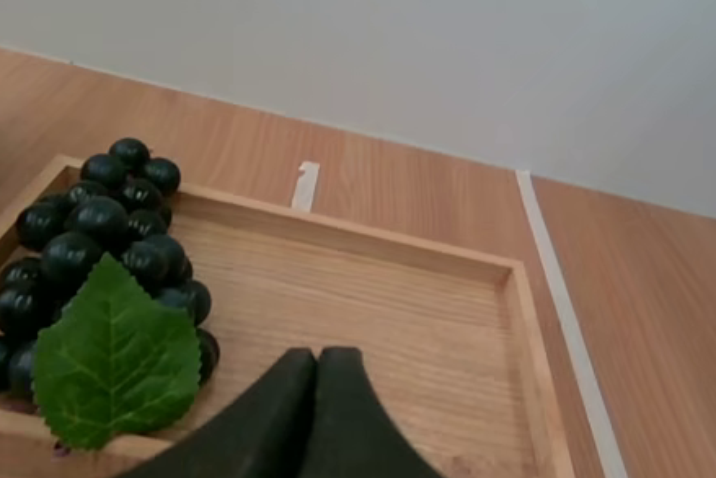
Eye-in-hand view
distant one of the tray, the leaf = tray
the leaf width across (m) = 0.054
